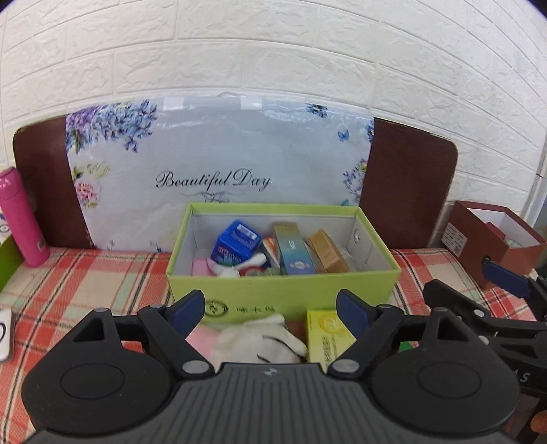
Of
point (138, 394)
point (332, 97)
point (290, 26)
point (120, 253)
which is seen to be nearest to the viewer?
point (138, 394)

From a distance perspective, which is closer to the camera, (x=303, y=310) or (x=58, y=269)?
(x=303, y=310)

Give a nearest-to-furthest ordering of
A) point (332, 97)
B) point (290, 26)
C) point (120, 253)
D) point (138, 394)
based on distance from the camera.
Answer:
point (138, 394) < point (290, 26) < point (332, 97) < point (120, 253)

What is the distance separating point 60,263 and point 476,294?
0.792 m

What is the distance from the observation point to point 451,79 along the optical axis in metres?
0.314

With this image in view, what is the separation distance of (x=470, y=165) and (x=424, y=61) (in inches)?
10.19

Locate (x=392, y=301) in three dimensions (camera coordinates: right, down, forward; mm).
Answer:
(193, 111, 356)

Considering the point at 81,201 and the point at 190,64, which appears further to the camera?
the point at 81,201

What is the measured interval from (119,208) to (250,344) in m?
0.301

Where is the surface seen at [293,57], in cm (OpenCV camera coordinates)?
(3.3, -24.5, 29.7)

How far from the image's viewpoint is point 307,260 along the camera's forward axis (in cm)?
33.2

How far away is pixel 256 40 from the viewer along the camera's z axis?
279 millimetres

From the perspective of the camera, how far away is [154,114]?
0.976 feet

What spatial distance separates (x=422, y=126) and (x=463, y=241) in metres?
0.259

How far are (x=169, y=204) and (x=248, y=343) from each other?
24.7 centimetres

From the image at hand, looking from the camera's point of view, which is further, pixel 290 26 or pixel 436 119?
pixel 436 119

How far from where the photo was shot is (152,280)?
354 millimetres

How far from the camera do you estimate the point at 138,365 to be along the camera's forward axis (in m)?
0.056

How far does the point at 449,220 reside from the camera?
18.40 inches

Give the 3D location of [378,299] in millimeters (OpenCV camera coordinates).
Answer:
(145, 90, 308)

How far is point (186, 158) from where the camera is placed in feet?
1.114

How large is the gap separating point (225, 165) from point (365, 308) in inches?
11.82

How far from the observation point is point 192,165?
0.346 meters
